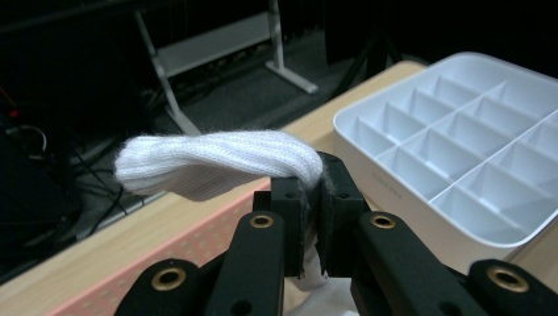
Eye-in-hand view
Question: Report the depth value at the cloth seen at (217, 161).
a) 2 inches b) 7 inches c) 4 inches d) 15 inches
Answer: c

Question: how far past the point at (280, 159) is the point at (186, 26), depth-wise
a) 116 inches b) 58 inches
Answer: b

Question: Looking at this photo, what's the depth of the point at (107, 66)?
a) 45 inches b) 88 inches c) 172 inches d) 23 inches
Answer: a

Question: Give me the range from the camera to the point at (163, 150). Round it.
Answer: 4 inches

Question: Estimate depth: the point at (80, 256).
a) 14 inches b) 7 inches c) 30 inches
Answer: a

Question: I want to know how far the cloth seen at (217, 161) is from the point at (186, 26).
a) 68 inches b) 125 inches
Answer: a

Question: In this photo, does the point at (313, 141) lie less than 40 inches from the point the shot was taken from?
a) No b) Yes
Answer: b

